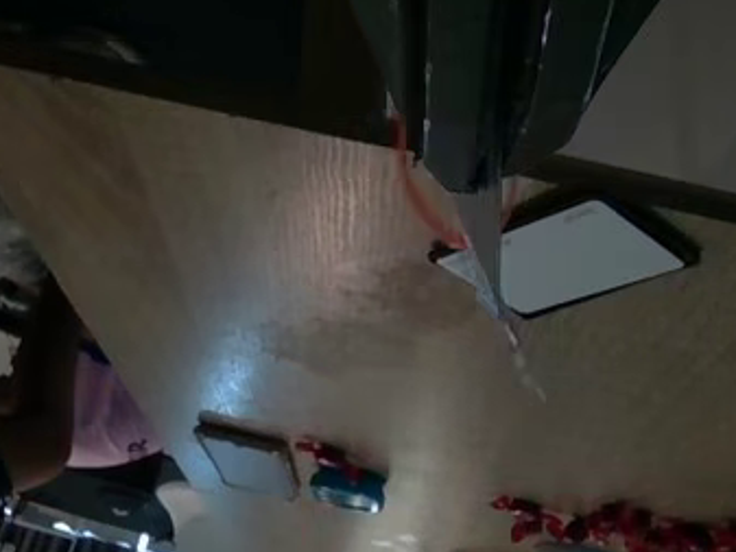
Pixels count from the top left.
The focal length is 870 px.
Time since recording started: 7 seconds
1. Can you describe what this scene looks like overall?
A dark gripper reaches down over a wooden surface in a dimly lit room. A flat white item with a dark edge lies near the gripper, and smaller things, including a blue item and some red ones, sit further along the surface. Part of a person is visible at the left side.
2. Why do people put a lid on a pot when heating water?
A lid keeps the heat in, so the water boils sooner.
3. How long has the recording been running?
The recording has been running for 7 seconds.
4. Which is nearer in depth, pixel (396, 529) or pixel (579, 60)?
pixel (579, 60)
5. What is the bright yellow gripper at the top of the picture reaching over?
The gripper is dark, not yellow; it's over a wooden surface.
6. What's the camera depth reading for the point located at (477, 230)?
4.6 inches
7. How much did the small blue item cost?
Can't tell from a photo.
